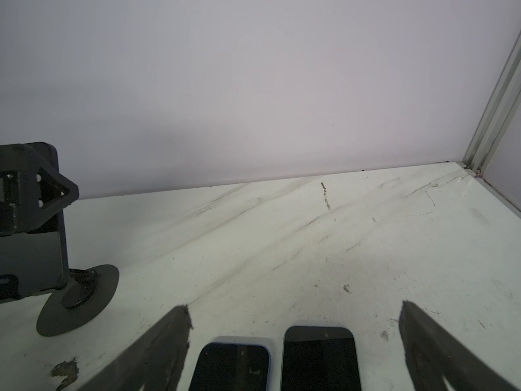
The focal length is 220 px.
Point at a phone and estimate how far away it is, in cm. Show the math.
Position in the image: (319, 364)
Edge pixels: (283, 358), (356, 358)
Size in the image = 356 - 283 = 73 px
Real size ≈ 6.9 cm
Distance from the camera = focal length × real size / size in the image = 220 × 6.9 / 73 = 20.8 cm
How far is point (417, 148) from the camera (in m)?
0.455
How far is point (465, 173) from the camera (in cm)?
41.1
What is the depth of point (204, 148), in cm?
42.4
